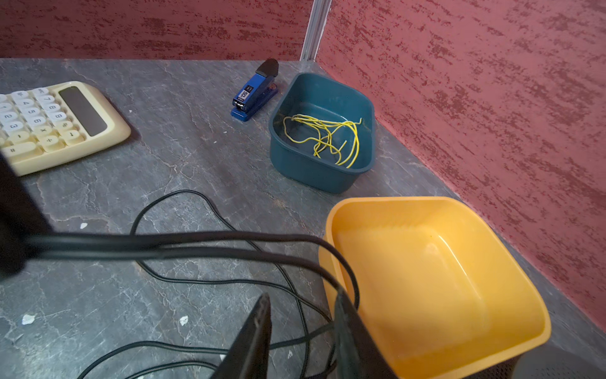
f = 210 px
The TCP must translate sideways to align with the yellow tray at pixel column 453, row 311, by 0.199 meters right.
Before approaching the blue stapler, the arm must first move 0.070 meters left and 0.056 meters up.
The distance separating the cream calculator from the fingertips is 0.360 meters.
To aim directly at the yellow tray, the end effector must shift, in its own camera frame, down.
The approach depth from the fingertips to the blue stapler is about 0.376 meters.
